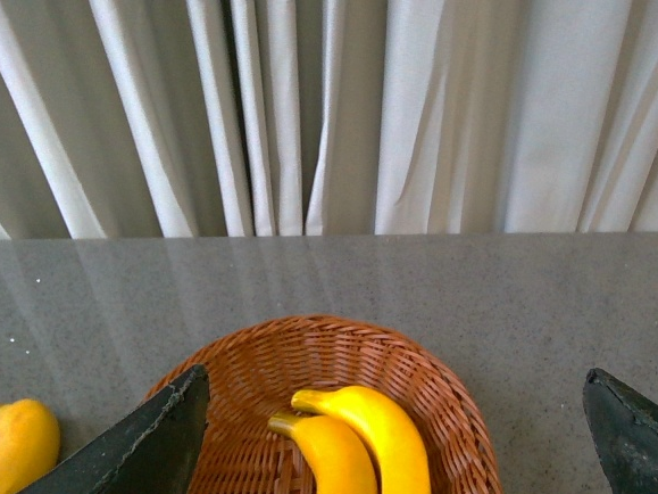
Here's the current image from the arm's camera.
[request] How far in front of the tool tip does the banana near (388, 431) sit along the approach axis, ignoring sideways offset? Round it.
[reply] 5 in.
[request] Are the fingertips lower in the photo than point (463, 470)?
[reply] No.
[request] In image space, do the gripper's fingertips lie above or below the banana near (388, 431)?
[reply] Above.
